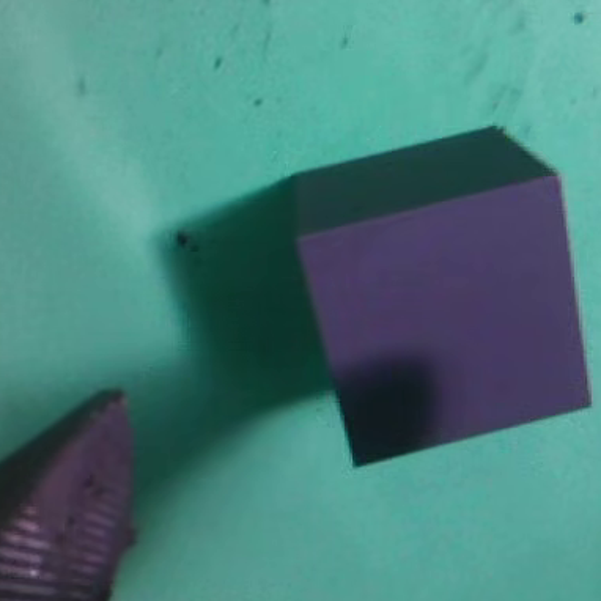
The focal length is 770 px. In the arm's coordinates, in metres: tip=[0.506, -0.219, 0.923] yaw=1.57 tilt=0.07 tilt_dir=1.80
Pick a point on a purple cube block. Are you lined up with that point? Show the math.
Purple cube block: pixel (442, 317)
Spot straight below the gripper: (369, 253)
Offset right in the picture ≈ 0.016 m
Offset up in the picture ≈ -0.015 m
Picture right, in the arm's axes = (cos(yaw), sin(yaw)) = (cos(1.57), sin(1.57)) = (0.001, 1.000)
Picture up, in the arm's axes = (-sin(yaw), cos(yaw)) = (-1.000, 0.001)
Move = offset right × picture right + offset up × picture up = 0.016 × (0.001, 1.000) + (-0.015) × (-1.000, 0.001) = (0.015, 0.016) m
Target = tip + move = (0.506, -0.219) + (0.015, 0.016) = (0.521, -0.203) m
Length of the move = √(0.015² + 0.016²) = 0.022 m
Lined up (within 0.02 m)? 0.022 ≥ 0.02, so no
